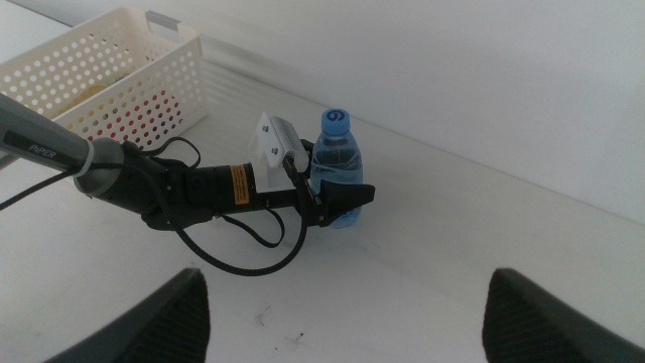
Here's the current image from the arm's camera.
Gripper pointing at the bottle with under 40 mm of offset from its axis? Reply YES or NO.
NO
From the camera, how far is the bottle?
502 mm
